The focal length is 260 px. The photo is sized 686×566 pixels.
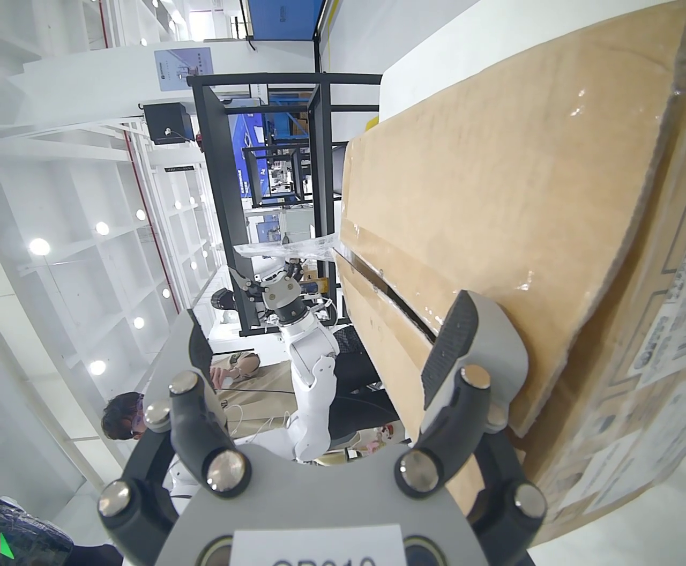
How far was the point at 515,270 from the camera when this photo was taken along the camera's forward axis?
0.283 ft

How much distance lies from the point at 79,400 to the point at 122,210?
291.7 centimetres

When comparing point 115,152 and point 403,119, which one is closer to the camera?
point 403,119

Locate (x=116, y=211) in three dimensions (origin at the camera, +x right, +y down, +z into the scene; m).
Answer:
(-3.468, -1.248, 4.029)

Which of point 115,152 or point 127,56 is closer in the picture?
point 127,56

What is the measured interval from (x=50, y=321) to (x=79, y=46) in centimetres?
343.4

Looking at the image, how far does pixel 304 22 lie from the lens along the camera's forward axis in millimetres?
2844

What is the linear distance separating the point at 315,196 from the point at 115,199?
4.666 m

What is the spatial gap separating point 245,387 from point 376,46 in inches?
97.31

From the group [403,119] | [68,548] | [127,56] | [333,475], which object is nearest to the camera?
[333,475]

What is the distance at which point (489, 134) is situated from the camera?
0.302 ft

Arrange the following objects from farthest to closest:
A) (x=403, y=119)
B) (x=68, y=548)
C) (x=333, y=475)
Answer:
(x=68, y=548) > (x=403, y=119) > (x=333, y=475)

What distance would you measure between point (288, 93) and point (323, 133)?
333.5 cm

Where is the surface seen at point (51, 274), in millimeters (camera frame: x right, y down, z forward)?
(-3457, -187, 3027)

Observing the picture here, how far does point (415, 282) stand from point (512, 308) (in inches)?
2.86

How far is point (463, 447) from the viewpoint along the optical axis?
62mm

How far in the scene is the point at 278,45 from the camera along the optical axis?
3.095 meters

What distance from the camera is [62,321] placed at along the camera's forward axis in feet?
10.359

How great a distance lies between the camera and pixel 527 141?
0.077 metres

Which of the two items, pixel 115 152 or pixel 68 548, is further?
pixel 115 152

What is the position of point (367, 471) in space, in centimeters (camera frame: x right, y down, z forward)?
(0.8, 4.2, 5.9)

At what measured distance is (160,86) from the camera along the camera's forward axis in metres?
2.861

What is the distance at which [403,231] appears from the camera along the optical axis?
167 mm
